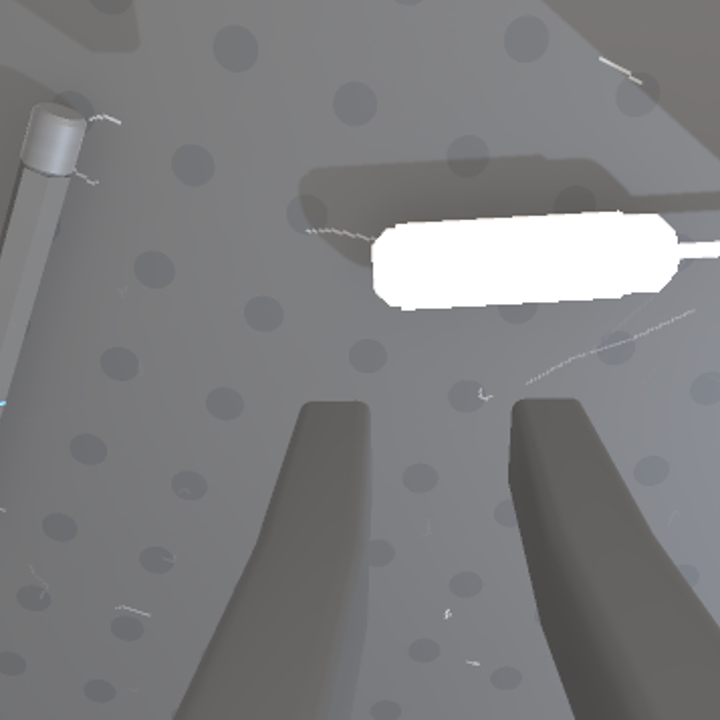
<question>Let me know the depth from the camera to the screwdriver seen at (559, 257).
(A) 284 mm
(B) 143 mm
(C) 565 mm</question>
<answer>(B) 143 mm</answer>
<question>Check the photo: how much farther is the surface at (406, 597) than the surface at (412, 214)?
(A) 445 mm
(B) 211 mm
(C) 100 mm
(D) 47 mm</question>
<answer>(D) 47 mm</answer>
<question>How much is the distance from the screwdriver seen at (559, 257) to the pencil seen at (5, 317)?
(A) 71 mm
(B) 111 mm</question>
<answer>(B) 111 mm</answer>
